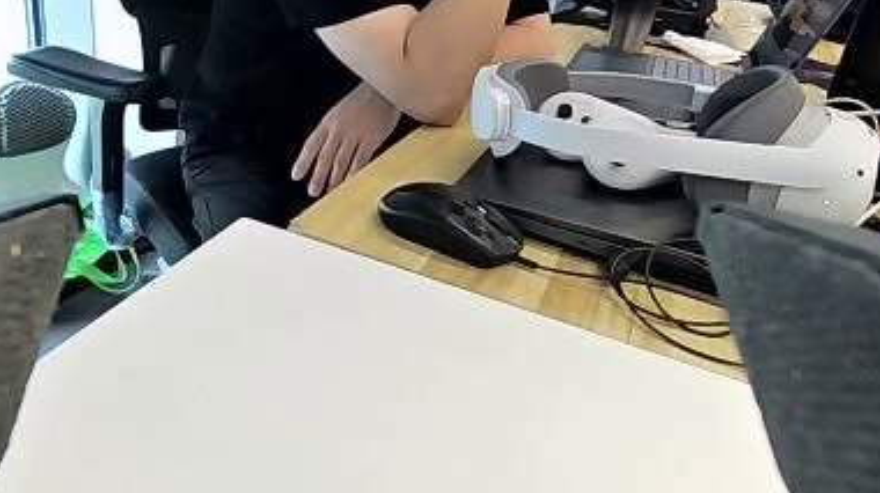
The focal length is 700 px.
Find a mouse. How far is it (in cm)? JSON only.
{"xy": [450, 221], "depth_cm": 48.1}
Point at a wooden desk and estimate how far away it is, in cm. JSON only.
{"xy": [547, 285], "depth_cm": 46.3}
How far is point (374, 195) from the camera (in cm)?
55.7
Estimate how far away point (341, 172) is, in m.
0.824
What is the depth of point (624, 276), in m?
0.470
